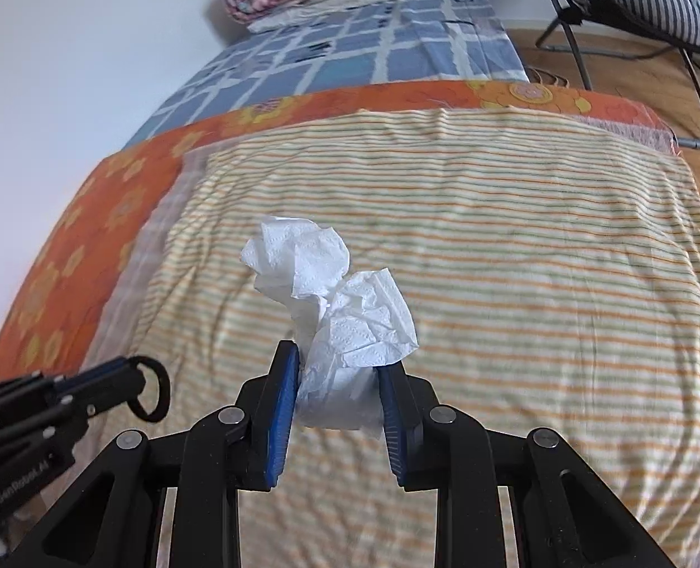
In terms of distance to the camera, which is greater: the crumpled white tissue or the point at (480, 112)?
point at (480, 112)
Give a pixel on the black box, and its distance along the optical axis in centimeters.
not found
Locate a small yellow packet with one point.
not visible
